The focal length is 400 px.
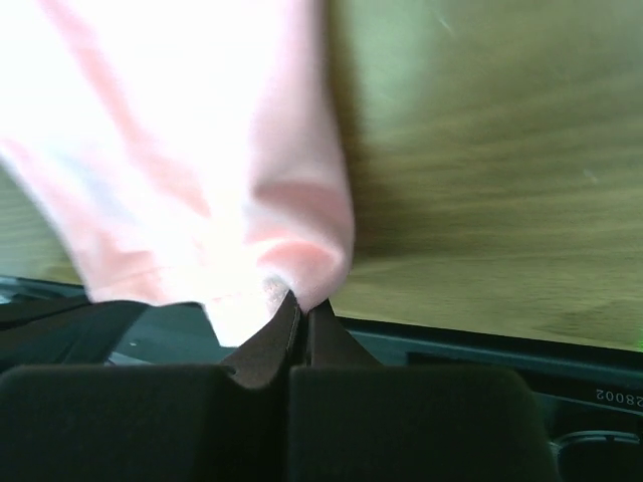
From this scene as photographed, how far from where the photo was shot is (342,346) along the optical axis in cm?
8.8

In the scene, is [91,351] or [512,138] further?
[91,351]

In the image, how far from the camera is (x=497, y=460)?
0.096 feet

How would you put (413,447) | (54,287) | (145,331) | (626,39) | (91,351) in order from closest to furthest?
(413,447) < (626,39) < (91,351) < (145,331) < (54,287)

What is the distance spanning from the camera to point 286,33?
0.104 m

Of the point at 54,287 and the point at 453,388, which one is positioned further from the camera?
the point at 54,287

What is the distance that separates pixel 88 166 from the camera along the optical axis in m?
0.193

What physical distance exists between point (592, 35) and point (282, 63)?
7.3 centimetres

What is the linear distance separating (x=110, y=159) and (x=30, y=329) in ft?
0.359

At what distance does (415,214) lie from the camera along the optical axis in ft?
0.435

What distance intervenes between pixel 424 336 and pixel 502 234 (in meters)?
0.076

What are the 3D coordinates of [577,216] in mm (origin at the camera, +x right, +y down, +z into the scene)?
(70, -7, 108)

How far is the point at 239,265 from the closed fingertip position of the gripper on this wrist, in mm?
42

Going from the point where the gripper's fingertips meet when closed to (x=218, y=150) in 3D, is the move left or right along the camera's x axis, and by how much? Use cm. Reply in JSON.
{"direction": "left", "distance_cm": 3.3}

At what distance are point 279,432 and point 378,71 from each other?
8.9 cm

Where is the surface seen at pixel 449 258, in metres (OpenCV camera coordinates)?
(0.044, 0.005, 0.140)

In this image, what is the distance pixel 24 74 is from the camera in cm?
16.6

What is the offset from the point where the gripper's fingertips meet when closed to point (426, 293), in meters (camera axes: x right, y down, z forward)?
(0.047, 0.001, 0.010)

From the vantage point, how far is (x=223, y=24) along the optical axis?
0.361 ft

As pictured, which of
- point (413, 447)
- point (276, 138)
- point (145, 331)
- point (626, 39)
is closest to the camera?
point (413, 447)

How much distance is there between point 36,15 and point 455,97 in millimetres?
147

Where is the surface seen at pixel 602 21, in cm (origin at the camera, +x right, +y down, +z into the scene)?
(5.5, -4.4, 7.7)

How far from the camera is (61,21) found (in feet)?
0.445

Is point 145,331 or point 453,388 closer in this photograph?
point 453,388

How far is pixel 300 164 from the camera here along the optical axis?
12.9 cm

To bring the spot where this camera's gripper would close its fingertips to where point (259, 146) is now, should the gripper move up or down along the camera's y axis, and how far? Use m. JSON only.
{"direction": "up", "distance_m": 0.052}

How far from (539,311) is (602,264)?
3.1 centimetres
